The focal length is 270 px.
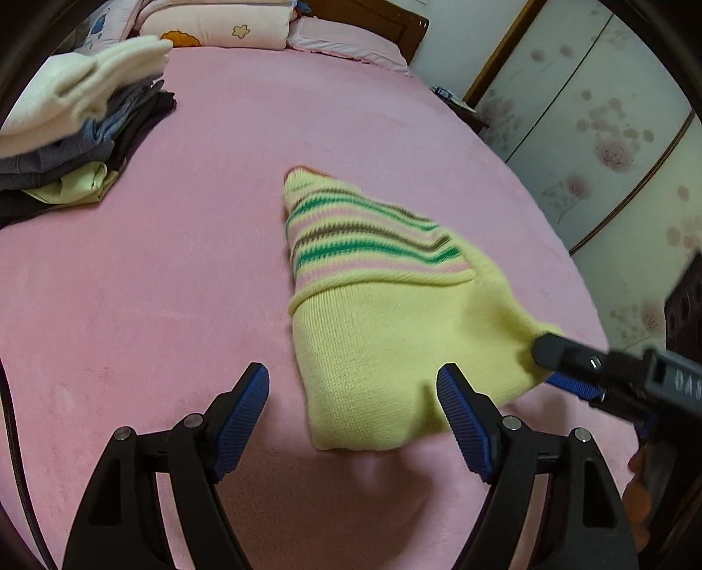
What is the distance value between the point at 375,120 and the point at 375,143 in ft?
0.41

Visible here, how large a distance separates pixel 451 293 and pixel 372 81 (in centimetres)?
87.4

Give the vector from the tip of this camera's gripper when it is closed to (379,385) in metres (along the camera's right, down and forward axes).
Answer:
(0.014, 0.006, -0.007)

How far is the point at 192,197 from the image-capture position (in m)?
0.19

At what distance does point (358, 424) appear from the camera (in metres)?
0.12

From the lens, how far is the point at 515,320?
0.460 feet

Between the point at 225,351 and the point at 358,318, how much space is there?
0.252 ft

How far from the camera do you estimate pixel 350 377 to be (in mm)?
123

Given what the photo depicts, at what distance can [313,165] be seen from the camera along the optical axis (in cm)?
26.8

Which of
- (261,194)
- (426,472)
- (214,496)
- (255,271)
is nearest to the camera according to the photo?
(214,496)

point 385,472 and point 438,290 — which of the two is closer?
point 385,472

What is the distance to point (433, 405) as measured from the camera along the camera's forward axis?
12.9 cm

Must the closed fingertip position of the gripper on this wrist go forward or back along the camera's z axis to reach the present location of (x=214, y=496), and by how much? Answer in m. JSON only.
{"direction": "back", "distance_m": 0.086}

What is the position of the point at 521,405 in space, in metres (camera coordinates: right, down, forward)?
(0.147, 0.093, 0.186)

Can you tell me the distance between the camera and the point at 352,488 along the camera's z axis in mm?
121

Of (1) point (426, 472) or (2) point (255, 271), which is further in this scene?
(2) point (255, 271)

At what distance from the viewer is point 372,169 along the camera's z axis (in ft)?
1.00

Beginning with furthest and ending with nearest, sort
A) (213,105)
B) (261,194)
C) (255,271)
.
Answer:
(213,105), (261,194), (255,271)

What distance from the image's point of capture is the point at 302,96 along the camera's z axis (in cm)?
40.3

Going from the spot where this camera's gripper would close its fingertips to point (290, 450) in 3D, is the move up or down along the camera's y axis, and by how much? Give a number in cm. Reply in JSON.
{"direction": "down", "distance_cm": 4.5}

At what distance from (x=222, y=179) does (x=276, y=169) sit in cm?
5.7

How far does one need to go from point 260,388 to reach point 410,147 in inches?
17.52

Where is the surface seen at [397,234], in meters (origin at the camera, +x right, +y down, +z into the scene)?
(0.032, -0.043, 0.177)

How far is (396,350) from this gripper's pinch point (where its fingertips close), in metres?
0.03

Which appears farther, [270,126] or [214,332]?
[270,126]

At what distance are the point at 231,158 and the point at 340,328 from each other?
221 millimetres

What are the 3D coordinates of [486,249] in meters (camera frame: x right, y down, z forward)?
(0.168, -0.059, 0.299)
